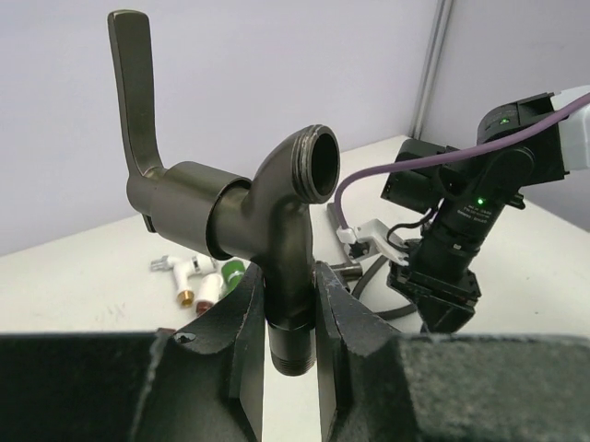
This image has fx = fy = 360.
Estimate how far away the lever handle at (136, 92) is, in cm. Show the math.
True size ≈ 1.1 cm
Edges: (118, 94), (153, 91)
Size in the image = √((153 - 118)² + (94 - 91)²) = 35 px
Distance = focal length × true size / size in the image = 360 × 1.1 / 35 = 11.3 cm
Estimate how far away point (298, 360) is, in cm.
13.3
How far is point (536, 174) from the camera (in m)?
0.309
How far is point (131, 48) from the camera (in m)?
0.107
